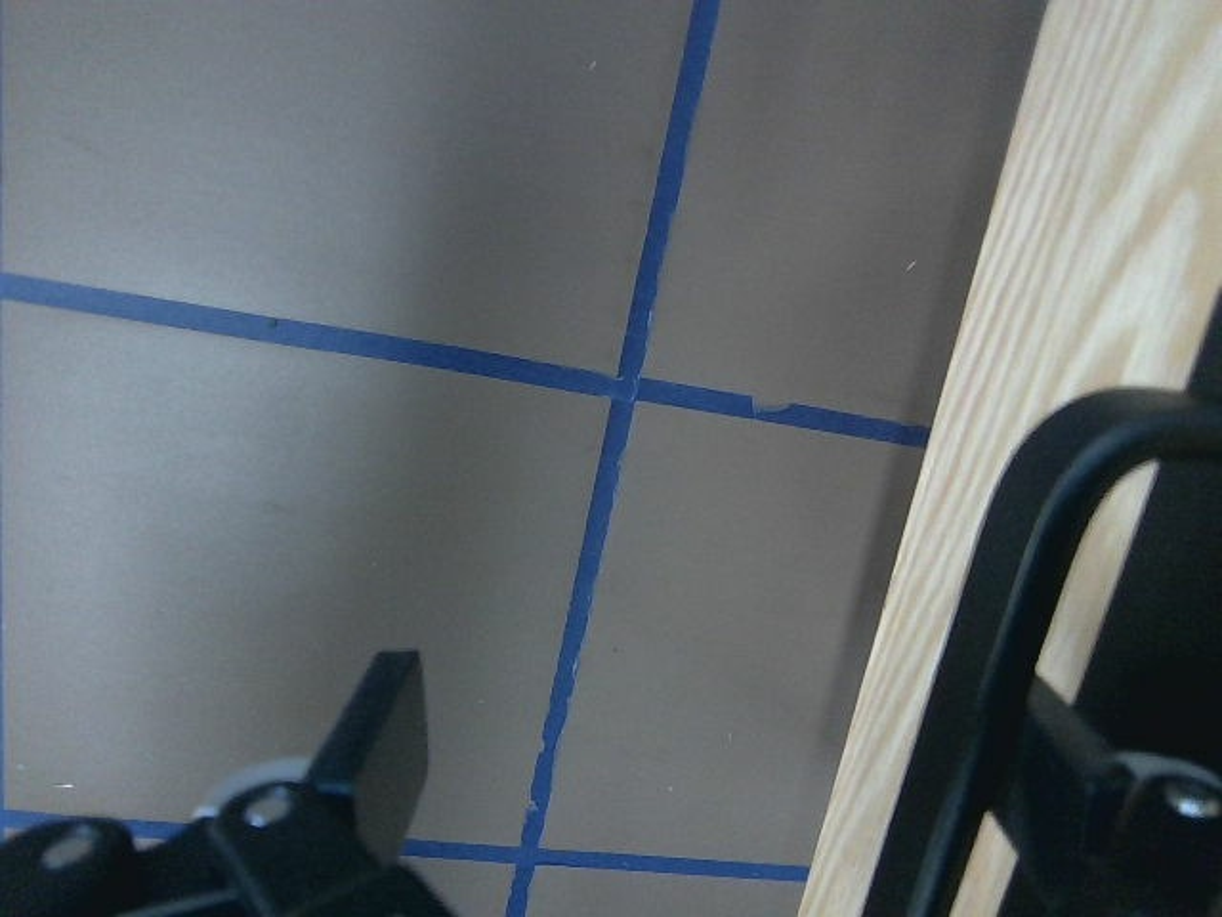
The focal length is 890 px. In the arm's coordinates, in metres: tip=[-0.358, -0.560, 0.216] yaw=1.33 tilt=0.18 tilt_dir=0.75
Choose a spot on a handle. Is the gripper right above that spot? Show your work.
Handle: at (1005, 572)
Where the gripper would land: (584, 393)
Gap right in the picture ≈ 0.037 m
Gap up in the picture ≈ 0.032 m (as if seen from straight overhead; perspective puts the point's pixel below the landing spot)
Picture right, in the arm's axes = (cos(yaw), sin(yaw)) = (cos(1.33), sin(1.33)) = (0.238, 0.971)
Picture up, in the arm's axes = (-sin(yaw), cos(yaw)) = (-0.971, 0.238)
Move = gap right * picture right + gap up * picture up = 0.037 * (0.238, 0.971) + 0.032 * (-0.971, 0.238) = (-0.022, 0.044) m
Target = tip + move = (-0.358, -0.560) + (-0.022, 0.044) = (-0.380, -0.516) m
Length of the move = sqrt((-0.022)^2 + 0.044^2) = 0.049 m
Lined up (within 0.02 m)? 0.049 >= 0.02, so no
